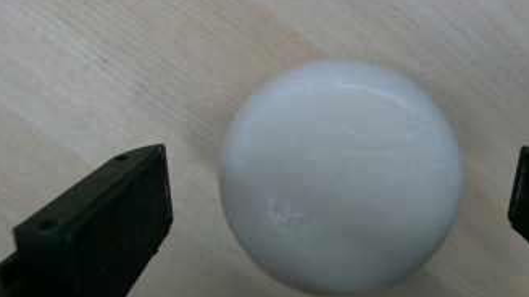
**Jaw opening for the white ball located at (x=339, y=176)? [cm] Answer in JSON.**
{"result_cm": 6.9}

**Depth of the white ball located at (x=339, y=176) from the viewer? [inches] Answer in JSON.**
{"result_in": 3.8}

